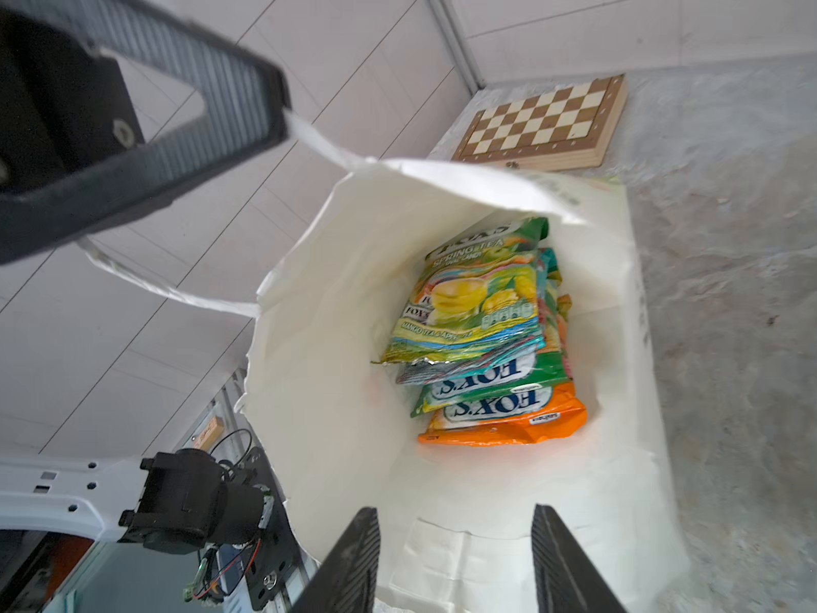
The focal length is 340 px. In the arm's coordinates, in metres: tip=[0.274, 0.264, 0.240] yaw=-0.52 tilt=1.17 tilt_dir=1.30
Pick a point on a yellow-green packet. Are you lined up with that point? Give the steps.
Yellow-green packet: at (479, 297)
Spot straight below the gripper: (600, 572)
Error right in the picture ≈ -0.028 m
Error up in the picture ≈ 0.165 m
Picture right, in the arm's axes = (cos(yaw), sin(yaw)) = (cos(-0.52), sin(-0.52)) = (0.868, -0.497)
Picture up, in the arm's axes = (-sin(yaw), cos(yaw)) = (0.497, 0.868)
Move = error right × picture right + error up × picture up = -0.028 × (0.868, -0.497) + 0.165 × (0.497, 0.868) = (0.058, 0.157) m
Target = tip + move = (0.274, 0.264) + (0.058, 0.157) = (0.332, 0.421) m
Length of the move = √(0.058² + 0.157²) = 0.167 m
Lined up (within 0.02 m)? 0.167 ≥ 0.02, so no
